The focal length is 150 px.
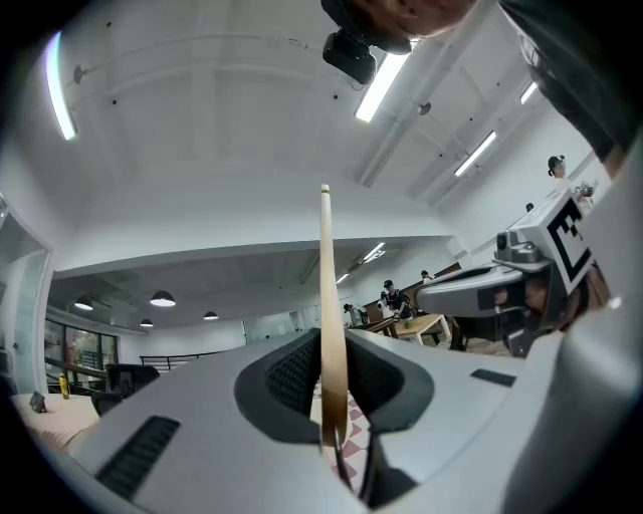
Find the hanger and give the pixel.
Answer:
(327, 292)

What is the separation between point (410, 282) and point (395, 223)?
11.607ft

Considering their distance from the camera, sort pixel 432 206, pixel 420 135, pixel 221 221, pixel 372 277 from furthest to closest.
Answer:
pixel 372 277, pixel 432 206, pixel 420 135, pixel 221 221

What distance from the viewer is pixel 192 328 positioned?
476.7 cm

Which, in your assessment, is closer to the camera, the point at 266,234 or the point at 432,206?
the point at 266,234

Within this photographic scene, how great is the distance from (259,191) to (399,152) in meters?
2.698

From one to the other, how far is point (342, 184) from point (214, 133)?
2.268 metres

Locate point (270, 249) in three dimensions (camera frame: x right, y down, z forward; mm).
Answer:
(-630, -80, 1749)

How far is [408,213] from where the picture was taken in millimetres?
3099

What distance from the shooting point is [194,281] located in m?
4.323

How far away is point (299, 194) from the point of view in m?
2.178

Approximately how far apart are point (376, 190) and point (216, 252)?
10.141 feet

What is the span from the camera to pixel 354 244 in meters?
2.281

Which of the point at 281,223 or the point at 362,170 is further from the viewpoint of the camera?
the point at 362,170

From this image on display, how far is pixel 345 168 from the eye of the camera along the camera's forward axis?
2.704 m

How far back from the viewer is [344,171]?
2.757m

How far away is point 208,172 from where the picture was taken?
5.923 feet

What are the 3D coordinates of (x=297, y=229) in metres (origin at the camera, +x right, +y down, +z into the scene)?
(-0.325, -0.336, 1.867)
